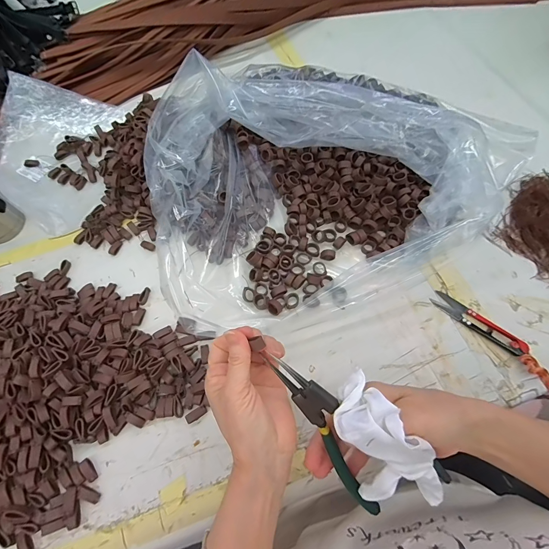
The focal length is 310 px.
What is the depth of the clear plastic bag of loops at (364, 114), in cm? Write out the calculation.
Opposite edges: (144, 153), (533, 153)
Physical span ≈ 48.1 cm
Apparent span = 533 - 144 = 389 px
Distance = focal length × physical span / apparent span = 310 × 48.1 / 389 = 38.3 cm
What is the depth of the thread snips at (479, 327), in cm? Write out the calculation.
Opposite edges: (436, 294), (529, 352)
Physical span ≈ 12.7 cm
Apparent span = √((529 - 436)² + (352 - 294)²) = 110 px
Distance = focal length × physical span / apparent span = 310 × 12.7 / 110 = 35.8 cm
